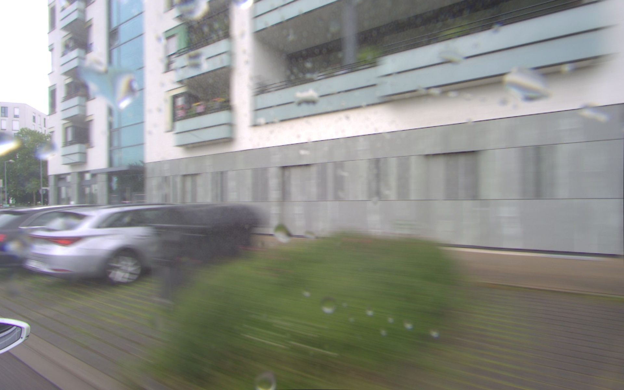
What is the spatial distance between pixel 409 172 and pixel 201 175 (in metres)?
9.22

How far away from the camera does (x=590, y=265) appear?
21.6 ft

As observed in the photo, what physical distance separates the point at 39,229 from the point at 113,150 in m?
15.2

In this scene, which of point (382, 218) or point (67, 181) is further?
point (67, 181)

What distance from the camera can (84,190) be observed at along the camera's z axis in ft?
68.2

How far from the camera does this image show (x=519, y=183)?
7946mm

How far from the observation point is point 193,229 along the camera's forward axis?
3806mm

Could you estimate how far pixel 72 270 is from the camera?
17.3 ft

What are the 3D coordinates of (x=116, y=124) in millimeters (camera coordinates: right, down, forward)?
(-11540, -4340, 18813)

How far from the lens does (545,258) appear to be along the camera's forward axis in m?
7.27

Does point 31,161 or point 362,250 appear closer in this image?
point 362,250

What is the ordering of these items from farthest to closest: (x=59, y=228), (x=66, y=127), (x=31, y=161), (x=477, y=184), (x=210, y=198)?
(x=31, y=161) > (x=66, y=127) > (x=210, y=198) > (x=477, y=184) > (x=59, y=228)

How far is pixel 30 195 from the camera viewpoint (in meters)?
64.7

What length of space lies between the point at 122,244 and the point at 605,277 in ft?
28.4

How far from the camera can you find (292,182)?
38.6ft

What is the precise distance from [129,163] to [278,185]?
10.7 m

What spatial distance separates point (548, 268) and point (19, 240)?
10.7 meters

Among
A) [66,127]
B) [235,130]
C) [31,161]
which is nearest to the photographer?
[235,130]

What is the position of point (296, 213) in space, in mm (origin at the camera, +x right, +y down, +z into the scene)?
(-594, 427, 11692)

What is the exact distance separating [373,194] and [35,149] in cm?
7544

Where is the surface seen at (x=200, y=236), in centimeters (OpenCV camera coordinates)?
(-131, 39, 372)

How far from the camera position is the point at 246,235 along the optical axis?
14.4ft
